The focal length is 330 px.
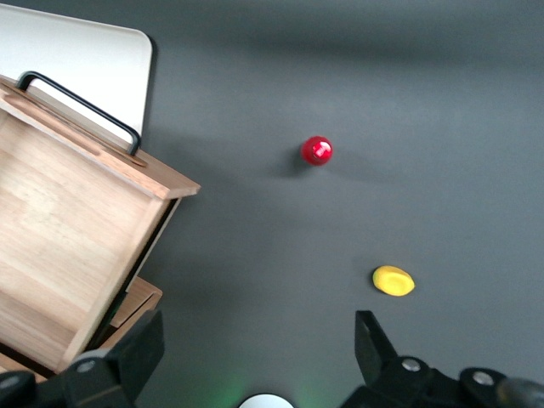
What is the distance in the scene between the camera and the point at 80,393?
0.087 m

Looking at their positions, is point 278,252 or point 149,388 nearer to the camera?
point 278,252

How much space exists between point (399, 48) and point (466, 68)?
0.140m

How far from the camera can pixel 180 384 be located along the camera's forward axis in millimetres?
754

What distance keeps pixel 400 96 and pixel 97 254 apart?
2.022 ft

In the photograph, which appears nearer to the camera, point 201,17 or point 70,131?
point 70,131

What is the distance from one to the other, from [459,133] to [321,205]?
0.315 meters

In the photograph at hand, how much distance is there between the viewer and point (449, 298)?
711 mm

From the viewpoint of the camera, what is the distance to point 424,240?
2.275 feet

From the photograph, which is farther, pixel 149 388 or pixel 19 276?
pixel 149 388

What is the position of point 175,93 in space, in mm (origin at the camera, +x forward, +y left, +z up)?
(659, 203, 225)

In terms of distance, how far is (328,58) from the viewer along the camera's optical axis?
64.5 centimetres

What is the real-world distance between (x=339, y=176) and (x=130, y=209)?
403 millimetres

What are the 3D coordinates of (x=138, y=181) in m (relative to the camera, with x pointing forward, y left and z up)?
(0.378, 0.160, 0.026)

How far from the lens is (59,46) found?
25.58 inches

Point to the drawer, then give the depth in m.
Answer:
(68, 229), 0.486 m

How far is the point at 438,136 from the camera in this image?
0.662m

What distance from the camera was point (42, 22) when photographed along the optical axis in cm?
64.5
